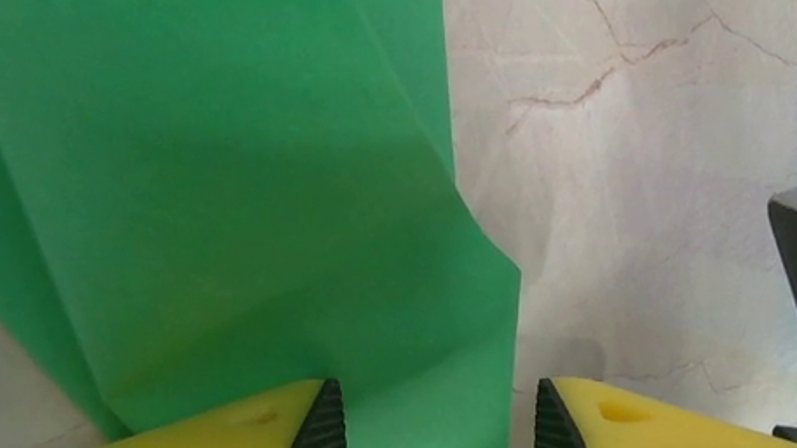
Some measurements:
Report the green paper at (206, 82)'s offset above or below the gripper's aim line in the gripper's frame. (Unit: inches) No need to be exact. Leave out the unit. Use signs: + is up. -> +2
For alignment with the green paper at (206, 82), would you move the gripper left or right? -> left
